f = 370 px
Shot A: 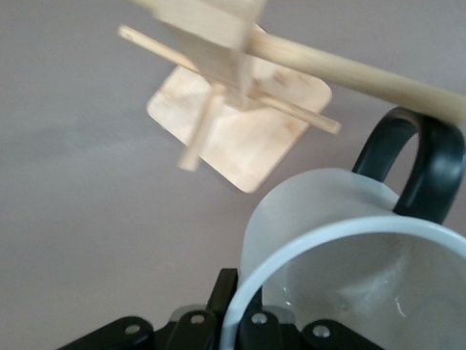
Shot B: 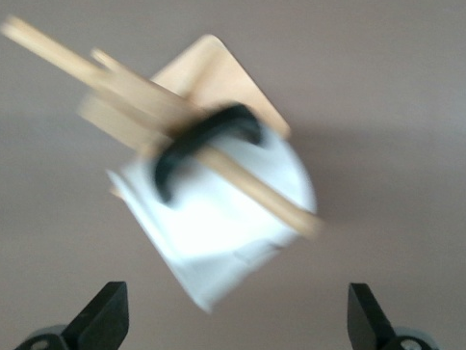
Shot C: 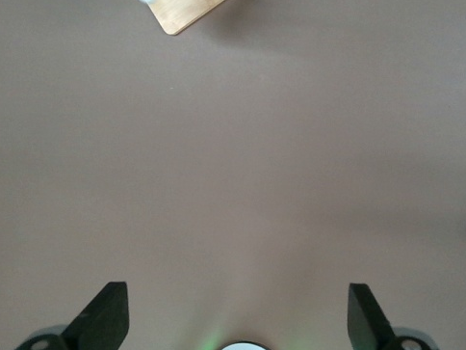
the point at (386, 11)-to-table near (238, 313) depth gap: 17.0 cm
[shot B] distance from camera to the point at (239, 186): 16.6 cm
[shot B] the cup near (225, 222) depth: 19.8 cm
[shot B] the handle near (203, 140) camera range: 16.6 cm
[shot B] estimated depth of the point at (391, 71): 47.2 cm
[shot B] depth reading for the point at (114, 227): 50.2 cm
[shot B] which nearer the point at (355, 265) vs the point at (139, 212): The point at (139, 212)
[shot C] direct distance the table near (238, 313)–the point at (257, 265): 11.1 cm
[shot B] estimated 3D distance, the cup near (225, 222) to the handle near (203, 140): 5.2 cm
